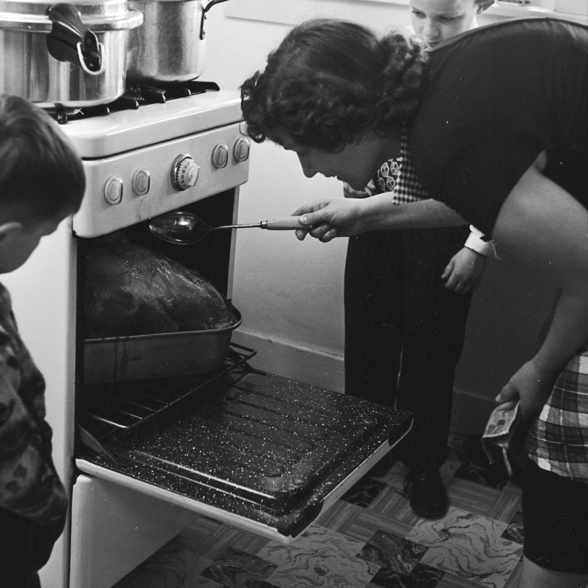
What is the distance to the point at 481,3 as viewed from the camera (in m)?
0.97

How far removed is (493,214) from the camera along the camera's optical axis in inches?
32.1

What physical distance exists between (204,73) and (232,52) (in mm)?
77

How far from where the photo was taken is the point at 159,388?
3.94 ft

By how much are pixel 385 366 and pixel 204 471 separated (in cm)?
32

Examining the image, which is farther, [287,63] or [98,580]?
[98,580]

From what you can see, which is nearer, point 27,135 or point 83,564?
point 27,135

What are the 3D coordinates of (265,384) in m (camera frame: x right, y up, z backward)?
(-0.04, -0.13, -1.26)

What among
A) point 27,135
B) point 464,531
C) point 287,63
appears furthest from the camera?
point 464,531

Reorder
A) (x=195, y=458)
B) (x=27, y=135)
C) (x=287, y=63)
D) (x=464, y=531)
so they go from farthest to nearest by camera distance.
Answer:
(x=464, y=531) > (x=195, y=458) > (x=287, y=63) > (x=27, y=135)

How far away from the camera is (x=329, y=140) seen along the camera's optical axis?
0.93 m

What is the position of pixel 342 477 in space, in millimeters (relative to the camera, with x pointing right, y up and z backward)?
(56, -209, -1039)

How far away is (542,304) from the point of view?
0.85 metres

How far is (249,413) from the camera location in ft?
3.90

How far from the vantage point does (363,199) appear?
3.56 feet

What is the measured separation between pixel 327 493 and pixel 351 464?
0.22 feet

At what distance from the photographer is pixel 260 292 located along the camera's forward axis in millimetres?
1311

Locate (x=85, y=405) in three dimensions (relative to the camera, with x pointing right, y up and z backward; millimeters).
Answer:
(-261, -139, -1132)

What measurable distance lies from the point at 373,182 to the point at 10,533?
0.57 meters

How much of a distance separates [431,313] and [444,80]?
0.30m

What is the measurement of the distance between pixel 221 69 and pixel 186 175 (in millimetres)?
345

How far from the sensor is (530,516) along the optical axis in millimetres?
966

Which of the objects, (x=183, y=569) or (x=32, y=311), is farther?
(x=183, y=569)
